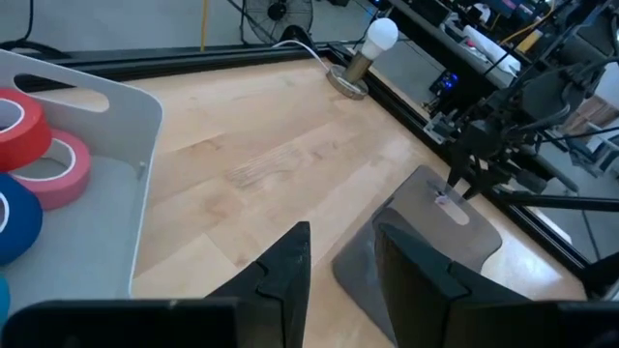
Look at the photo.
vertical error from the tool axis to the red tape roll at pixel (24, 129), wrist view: 0.015m up
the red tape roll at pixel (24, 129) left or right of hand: Left
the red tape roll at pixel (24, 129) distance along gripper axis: 0.108m
